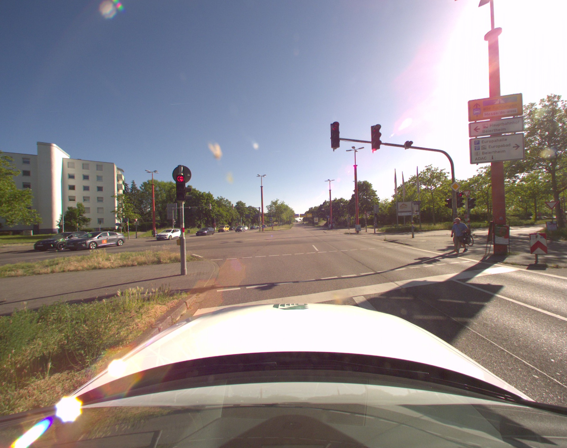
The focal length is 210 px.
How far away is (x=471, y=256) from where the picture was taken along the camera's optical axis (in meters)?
9.61

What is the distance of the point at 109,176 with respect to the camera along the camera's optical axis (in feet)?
186

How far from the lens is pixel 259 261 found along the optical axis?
9.10 m

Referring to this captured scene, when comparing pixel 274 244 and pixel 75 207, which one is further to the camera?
pixel 75 207

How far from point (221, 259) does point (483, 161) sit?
12.8 metres

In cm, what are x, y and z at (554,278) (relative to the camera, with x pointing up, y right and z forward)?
(-145, 704, 560)

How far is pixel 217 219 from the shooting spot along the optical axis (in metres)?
75.1

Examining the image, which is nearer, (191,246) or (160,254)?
(160,254)

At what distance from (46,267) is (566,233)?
3180 centimetres

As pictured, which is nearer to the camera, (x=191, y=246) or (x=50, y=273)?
(x=50, y=273)

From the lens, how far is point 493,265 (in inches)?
289

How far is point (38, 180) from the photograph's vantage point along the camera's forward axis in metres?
47.1

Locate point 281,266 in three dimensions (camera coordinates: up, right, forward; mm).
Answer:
(-1628, -214, 7973)

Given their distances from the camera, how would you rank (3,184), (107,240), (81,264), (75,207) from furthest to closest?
1. (75,207)
2. (3,184)
3. (107,240)
4. (81,264)

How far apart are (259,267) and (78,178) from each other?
70.1m

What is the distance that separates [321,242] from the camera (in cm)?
1738

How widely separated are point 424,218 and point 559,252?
67511 mm

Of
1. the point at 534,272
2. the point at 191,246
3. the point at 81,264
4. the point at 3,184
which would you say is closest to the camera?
the point at 534,272

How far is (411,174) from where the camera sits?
126ft

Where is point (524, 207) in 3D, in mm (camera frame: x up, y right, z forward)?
(4981, 79952, 71426)

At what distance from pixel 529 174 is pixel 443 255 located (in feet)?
80.0

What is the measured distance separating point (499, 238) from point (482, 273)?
16618mm

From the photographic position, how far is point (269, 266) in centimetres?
798
